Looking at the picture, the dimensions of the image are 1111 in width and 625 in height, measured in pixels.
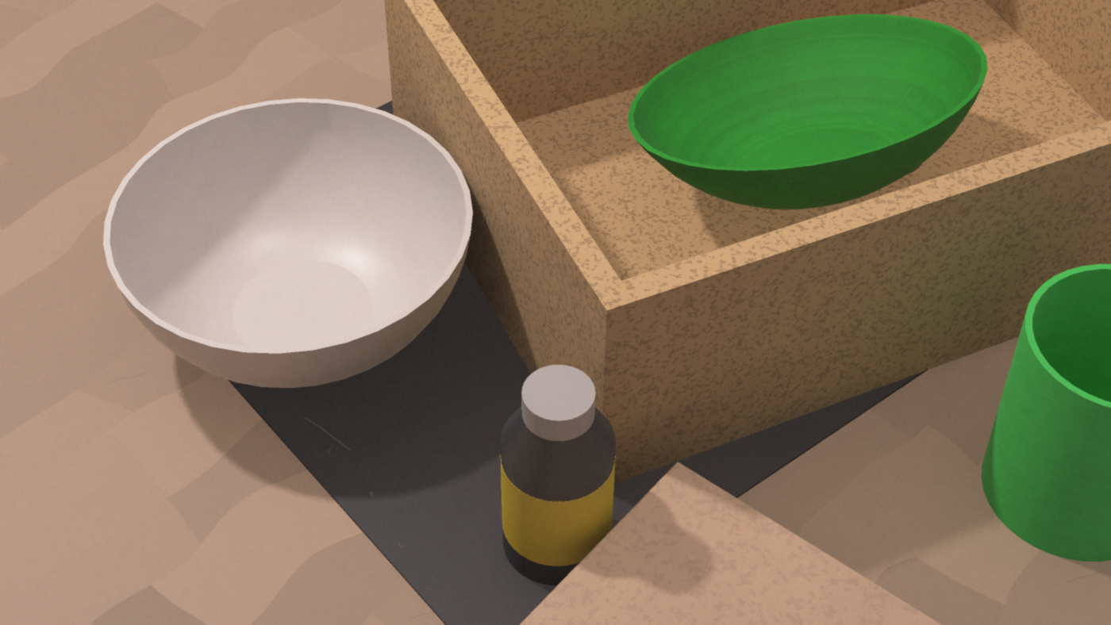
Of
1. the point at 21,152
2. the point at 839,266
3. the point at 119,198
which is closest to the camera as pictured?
the point at 839,266

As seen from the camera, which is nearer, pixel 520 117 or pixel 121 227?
pixel 121 227

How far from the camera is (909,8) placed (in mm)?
1066

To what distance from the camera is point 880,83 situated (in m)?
0.955

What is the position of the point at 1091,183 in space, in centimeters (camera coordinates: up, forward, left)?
(5.9, 82.3, -24.7)

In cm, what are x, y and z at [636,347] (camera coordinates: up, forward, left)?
(-1.5, 76.0, -3.5)

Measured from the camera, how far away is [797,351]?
0.815 metres

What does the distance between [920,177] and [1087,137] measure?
16.0 centimetres

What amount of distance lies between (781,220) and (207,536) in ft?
1.119

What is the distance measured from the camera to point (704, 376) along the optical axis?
79.6 cm

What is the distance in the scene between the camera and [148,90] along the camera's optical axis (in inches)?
40.02

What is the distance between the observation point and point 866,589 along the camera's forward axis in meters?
0.745

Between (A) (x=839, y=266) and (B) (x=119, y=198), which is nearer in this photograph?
(A) (x=839, y=266)

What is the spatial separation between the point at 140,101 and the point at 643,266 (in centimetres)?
31.0

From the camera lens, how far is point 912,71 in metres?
0.943

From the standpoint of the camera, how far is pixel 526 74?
0.971m

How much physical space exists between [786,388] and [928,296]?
0.079 m
